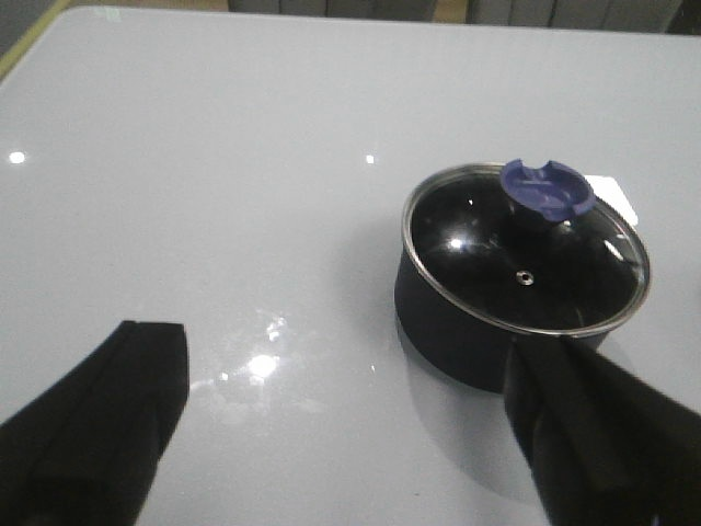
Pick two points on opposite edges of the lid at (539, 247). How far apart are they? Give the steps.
Actual size ~ 16.8 cm
Opposite edges: (404, 237), (646, 255)
Size in pixels = sqrt((646 - 404)**2 + (255 - 237)**2) = 243 px
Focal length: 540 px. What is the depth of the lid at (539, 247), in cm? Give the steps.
Depth = focal length * actual size / size in pixels = 540 * 16.8 / 243 = 37.3 cm
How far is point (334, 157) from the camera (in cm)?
57.3
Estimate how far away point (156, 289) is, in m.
0.434
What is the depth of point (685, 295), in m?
0.467
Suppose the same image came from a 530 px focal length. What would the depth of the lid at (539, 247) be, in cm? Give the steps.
Depth = focal length * actual size / size in pixels = 530 * 16.8 / 243 = 36.6 cm
